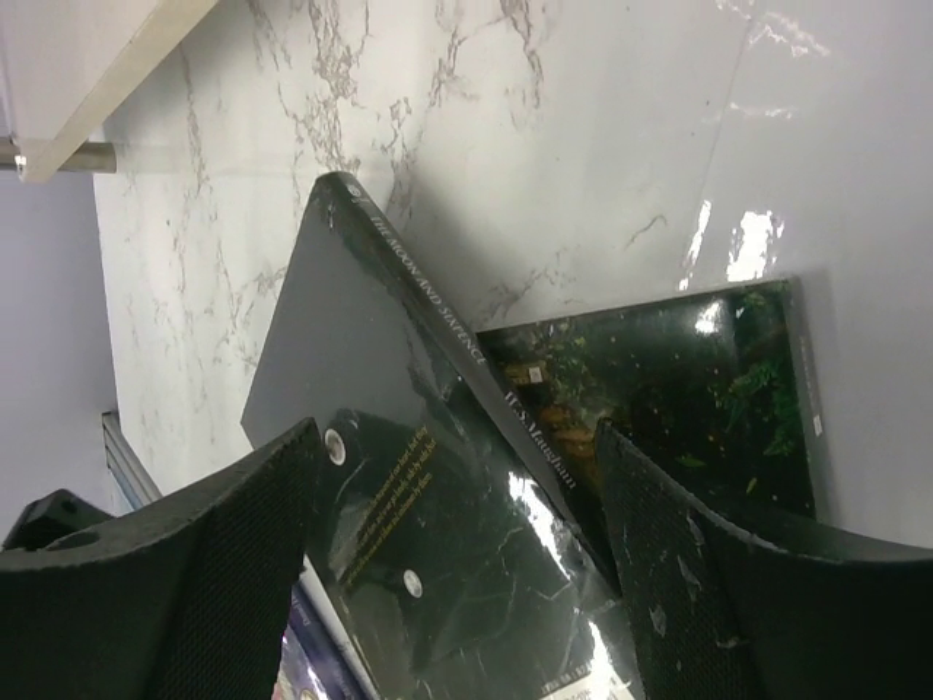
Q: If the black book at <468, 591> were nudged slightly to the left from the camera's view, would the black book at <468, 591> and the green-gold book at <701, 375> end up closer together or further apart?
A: Further apart.
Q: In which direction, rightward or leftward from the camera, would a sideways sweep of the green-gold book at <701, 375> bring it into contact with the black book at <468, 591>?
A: Leftward.
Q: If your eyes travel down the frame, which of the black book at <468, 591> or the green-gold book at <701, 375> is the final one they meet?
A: The black book.
